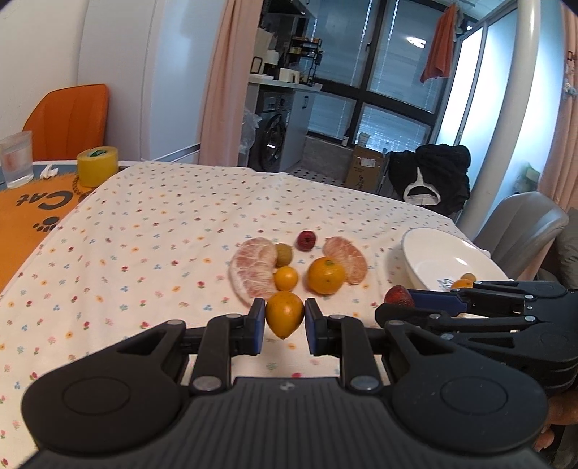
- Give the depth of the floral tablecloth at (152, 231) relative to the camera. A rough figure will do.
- Around 30 cm
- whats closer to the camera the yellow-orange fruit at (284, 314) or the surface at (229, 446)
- The surface at (229, 446)
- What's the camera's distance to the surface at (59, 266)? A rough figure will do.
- Around 21 cm
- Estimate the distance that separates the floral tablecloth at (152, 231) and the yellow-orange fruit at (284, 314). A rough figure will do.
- Around 23 cm
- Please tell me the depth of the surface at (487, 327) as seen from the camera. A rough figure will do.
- Around 11 cm
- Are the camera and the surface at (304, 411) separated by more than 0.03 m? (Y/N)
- Y
